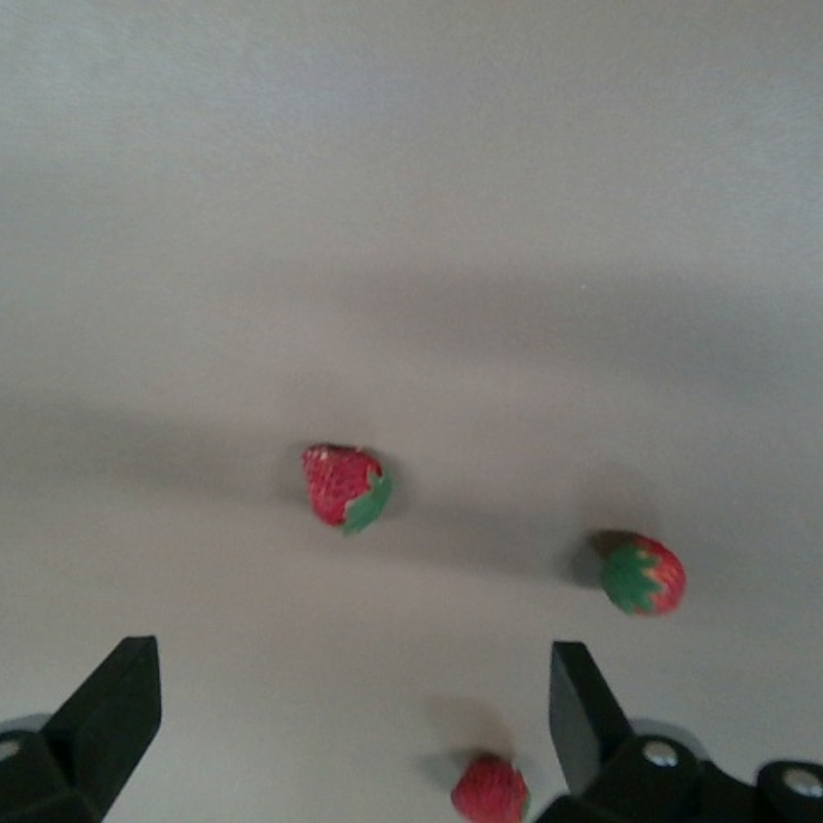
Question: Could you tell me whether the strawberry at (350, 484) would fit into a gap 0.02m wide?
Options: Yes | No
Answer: No

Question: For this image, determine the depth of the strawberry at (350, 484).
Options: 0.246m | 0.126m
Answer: 0.246m

